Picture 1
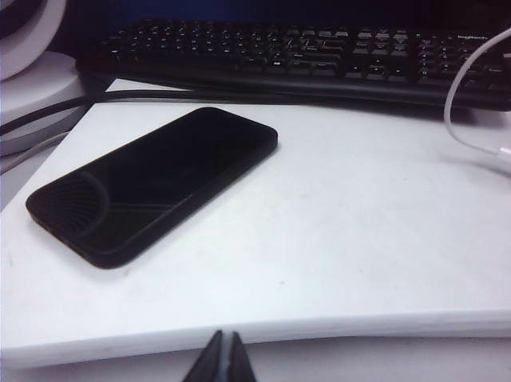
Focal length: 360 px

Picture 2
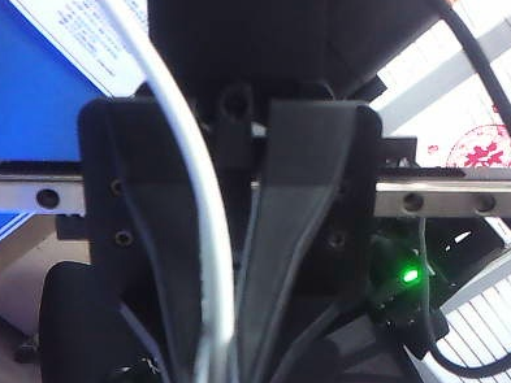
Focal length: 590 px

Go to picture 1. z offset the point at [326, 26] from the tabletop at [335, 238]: 215mm
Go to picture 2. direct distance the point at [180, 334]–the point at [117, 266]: 53mm
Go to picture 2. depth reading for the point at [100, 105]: 153mm
